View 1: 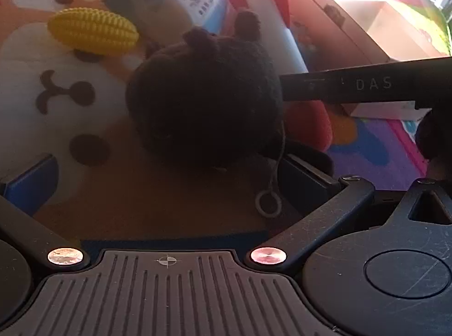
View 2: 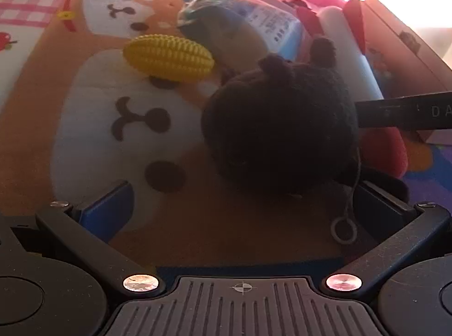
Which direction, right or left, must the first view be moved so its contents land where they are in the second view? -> right
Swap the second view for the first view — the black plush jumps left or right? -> left
